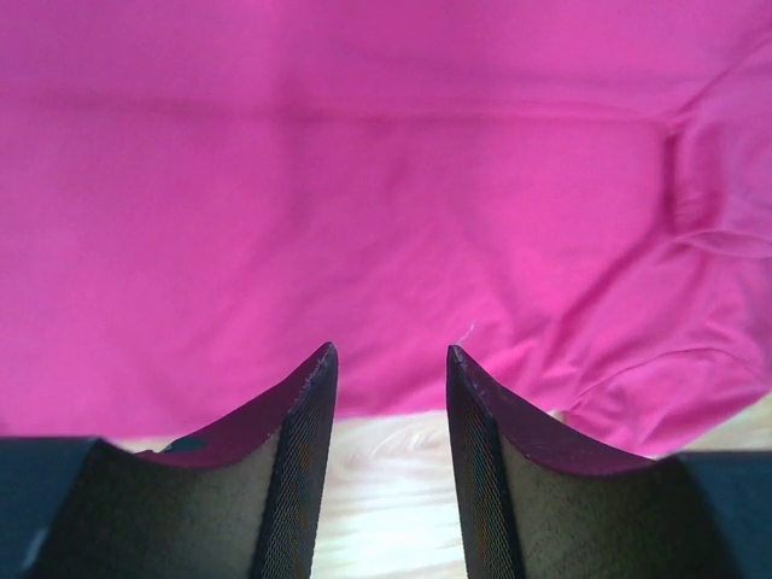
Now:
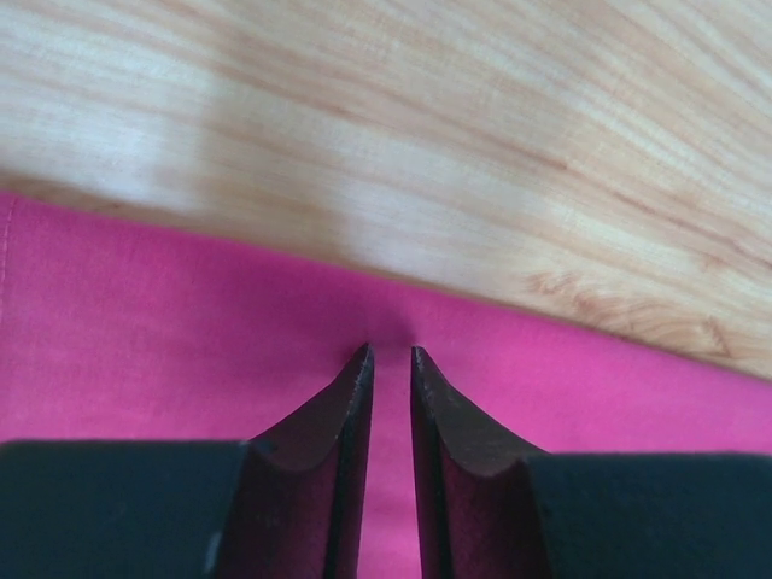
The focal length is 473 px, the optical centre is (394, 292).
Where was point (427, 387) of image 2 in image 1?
on the gripper
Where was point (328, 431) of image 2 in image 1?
on the gripper
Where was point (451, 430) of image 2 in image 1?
on the gripper
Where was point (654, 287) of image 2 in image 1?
out of view
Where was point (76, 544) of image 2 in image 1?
on the gripper
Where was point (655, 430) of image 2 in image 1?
out of view
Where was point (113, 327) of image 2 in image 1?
out of view
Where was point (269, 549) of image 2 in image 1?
on the gripper
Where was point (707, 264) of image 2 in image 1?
out of view
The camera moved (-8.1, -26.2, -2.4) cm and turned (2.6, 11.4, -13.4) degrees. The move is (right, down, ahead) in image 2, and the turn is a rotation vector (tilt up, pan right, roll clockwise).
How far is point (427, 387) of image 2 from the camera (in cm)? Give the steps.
Match in image 1: it moves with the camera, so can't triangulate
Depth by eye ≈ 10.4 cm
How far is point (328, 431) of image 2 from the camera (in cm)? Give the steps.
Match in image 1: it moves with the camera, so can't triangulate
Depth by eye ≈ 8.0 cm
